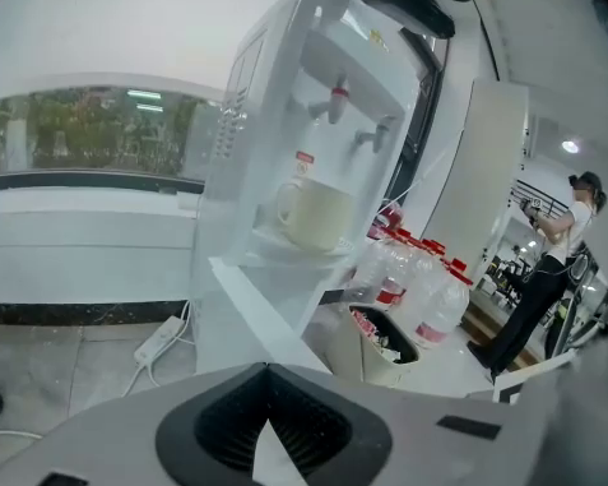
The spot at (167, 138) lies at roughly 59.8cm from the camera.
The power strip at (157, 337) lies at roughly 41.9cm from the camera.
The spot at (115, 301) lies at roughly 39.0cm from the camera.
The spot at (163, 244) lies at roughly 43.7cm from the camera.
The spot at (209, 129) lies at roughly 68.1cm from the camera.
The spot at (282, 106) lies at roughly 22.1cm from the camera.
